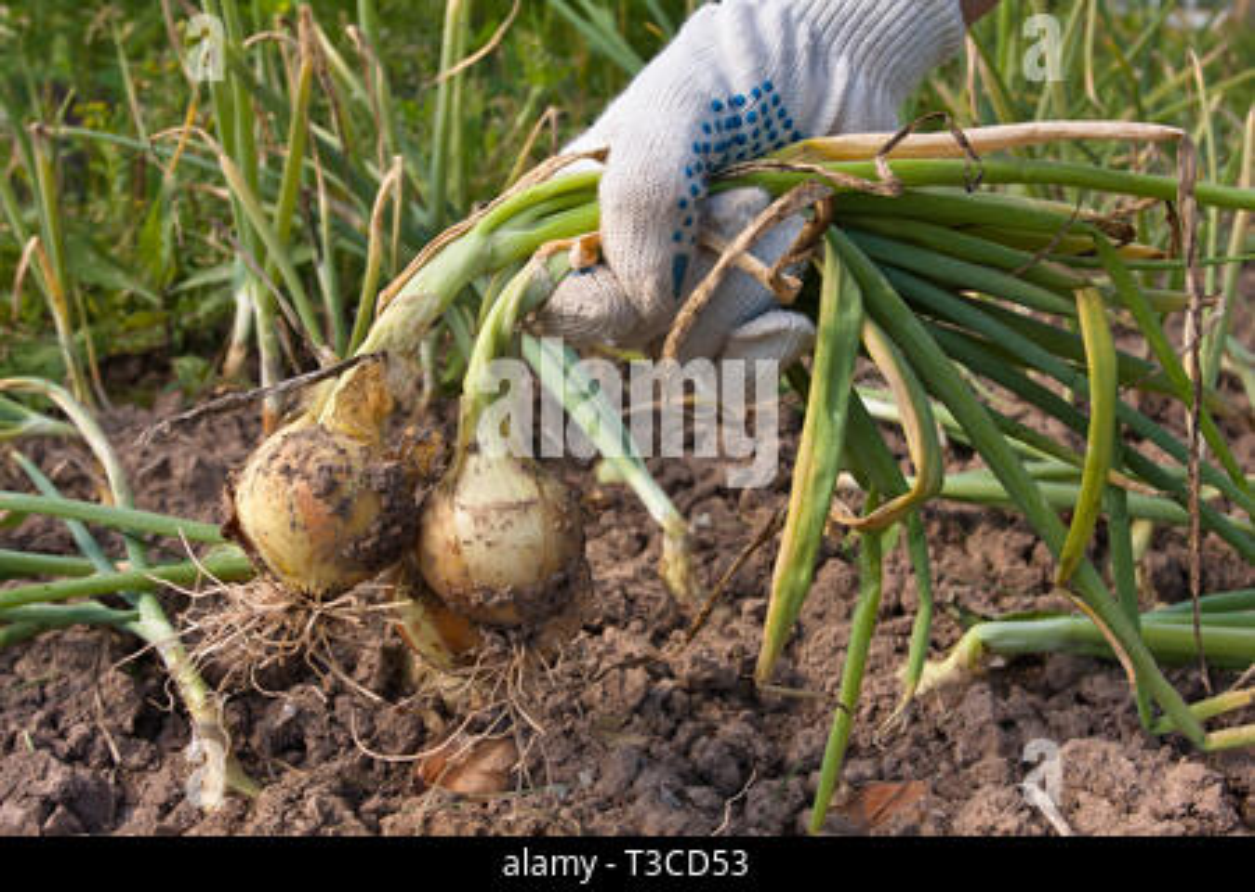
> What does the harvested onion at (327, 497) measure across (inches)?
3
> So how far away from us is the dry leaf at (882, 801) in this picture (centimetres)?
89
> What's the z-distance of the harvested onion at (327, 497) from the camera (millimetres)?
833
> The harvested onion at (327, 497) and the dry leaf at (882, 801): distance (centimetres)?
27
